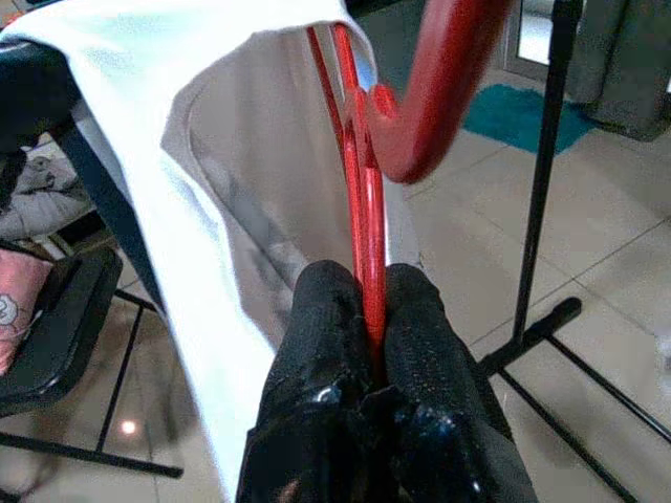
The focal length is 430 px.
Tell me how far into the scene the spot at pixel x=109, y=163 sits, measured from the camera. Roughly 15.9 centimetres
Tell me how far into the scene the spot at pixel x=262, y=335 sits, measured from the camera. Roughly 11.8 centimetres
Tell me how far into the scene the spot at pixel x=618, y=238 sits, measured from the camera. Roughly 104.6 centimetres
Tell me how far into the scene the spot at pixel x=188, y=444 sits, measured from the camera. Roughly 98.0 centimetres
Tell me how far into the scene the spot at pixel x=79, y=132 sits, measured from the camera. Roughly 15.4 centimetres
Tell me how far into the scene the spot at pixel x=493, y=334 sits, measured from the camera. Roughly 94.9 centimetres
